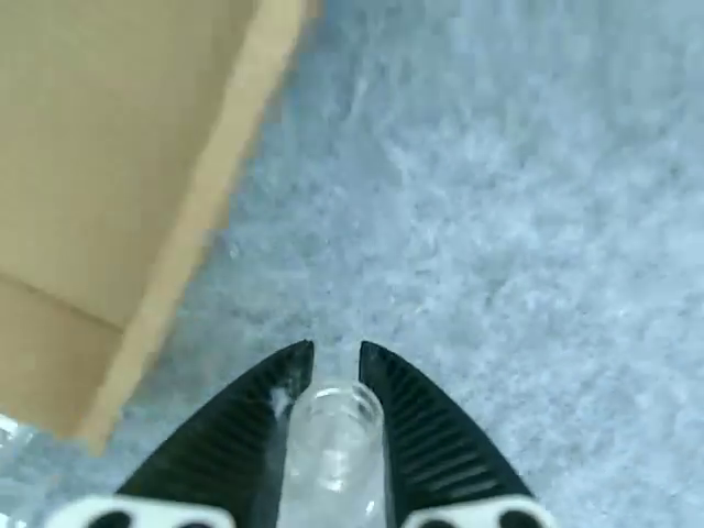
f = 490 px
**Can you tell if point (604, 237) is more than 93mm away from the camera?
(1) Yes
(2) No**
1

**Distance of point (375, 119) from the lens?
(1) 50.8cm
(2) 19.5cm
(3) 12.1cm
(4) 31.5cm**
3

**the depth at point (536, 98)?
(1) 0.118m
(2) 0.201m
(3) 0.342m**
1

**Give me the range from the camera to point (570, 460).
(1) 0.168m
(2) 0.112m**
1

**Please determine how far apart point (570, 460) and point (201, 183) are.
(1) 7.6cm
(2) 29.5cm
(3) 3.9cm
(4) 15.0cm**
4

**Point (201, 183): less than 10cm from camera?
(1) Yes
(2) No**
1

